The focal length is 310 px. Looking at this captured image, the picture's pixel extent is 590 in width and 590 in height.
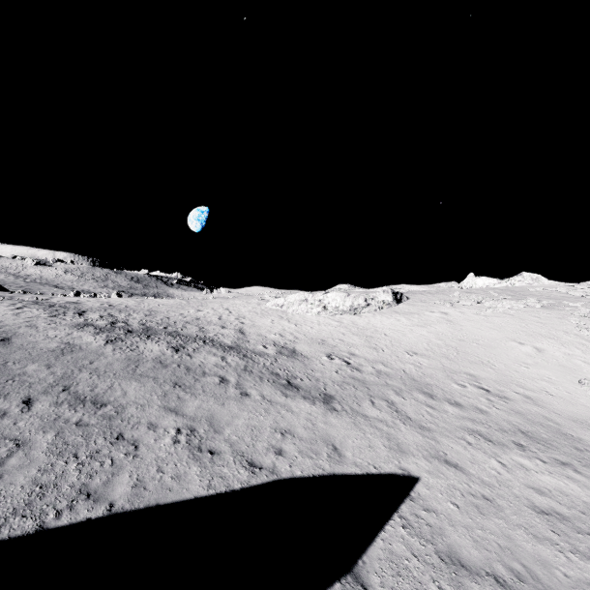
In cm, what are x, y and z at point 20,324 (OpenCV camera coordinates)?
(-1660, 181, 1906)

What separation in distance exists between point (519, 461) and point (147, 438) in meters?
12.8

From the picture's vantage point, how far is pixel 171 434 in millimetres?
9837

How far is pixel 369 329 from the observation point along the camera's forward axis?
27.2 meters

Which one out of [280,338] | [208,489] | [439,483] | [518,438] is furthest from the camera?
[280,338]

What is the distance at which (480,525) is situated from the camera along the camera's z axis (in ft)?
26.3

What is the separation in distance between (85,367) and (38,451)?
19.8 feet

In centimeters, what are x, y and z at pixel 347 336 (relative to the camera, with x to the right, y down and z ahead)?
(438, 342, 2552)

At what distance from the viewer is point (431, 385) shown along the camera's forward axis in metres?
17.0

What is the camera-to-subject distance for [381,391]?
1595 centimetres

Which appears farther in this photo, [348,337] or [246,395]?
[348,337]

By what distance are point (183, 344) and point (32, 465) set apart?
39.1 feet

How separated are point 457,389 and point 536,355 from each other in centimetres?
866

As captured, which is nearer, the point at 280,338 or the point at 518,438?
the point at 518,438

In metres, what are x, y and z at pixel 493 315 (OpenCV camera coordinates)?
(18.31, 1.94, 28.18)

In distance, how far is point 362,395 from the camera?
49.8ft

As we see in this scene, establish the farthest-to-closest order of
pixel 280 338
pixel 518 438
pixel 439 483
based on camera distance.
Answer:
pixel 280 338
pixel 518 438
pixel 439 483

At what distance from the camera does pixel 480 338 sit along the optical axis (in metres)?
24.0

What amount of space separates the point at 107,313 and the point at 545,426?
32.0m

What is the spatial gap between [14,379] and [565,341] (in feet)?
105

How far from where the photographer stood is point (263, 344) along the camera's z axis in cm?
2179

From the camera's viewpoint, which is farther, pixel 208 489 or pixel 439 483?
pixel 439 483

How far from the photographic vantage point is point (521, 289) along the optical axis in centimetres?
3757
